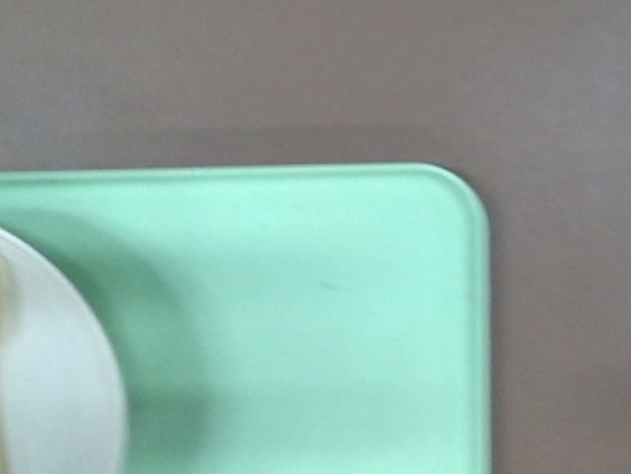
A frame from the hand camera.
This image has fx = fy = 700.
Checking: how far is the spot at (478, 271) from my camera right now in centimeters? A rough figure will do.
35
What's the depth of the spot at (374, 134) in this frame in centimeters? A rough figure will do.
36
depth from camera for the spot at (494, 206)
Report lengths in centimeters. A rough figure will do.
35
Is the separation between the spot at (464, 269) and the camera under 82 centimeters?
Yes.
At what distance from the camera does the spot at (471, 330) appear in centimeters? A rough figure will do.
36
How much is the distance from the spot at (471, 330) to the spot at (478, 271) in centimeters? A rough figure will do.
3
